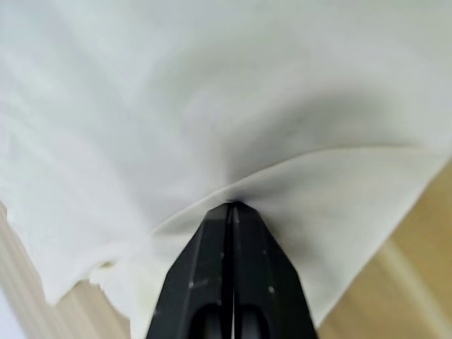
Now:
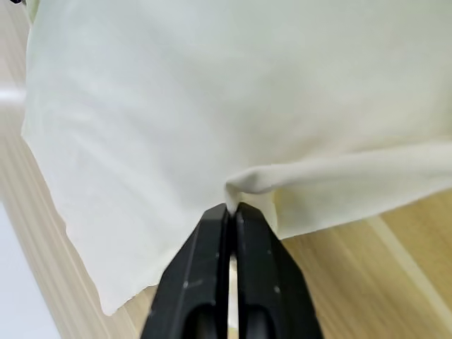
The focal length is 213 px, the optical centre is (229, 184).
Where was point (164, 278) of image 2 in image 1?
on the gripper
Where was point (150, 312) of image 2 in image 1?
on the gripper
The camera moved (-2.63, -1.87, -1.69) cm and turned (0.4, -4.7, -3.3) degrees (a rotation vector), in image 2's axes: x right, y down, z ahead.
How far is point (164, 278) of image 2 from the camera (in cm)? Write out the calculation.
Match in image 1: it moves with the camera, so can't triangulate
Estimated depth ≈ 6.1 cm
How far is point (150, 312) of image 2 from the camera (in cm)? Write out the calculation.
Match in image 1: it moves with the camera, so can't triangulate
Estimated depth ≈ 5.4 cm
